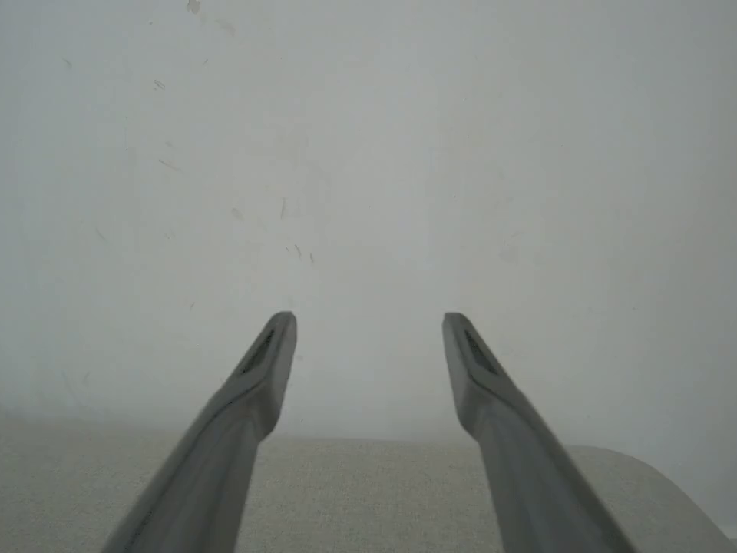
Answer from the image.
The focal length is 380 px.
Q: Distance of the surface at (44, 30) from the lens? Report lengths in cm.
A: Roughly 45.7 centimetres from the viewpoint.
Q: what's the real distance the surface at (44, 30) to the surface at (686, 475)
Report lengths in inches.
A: About 43.0 inches.
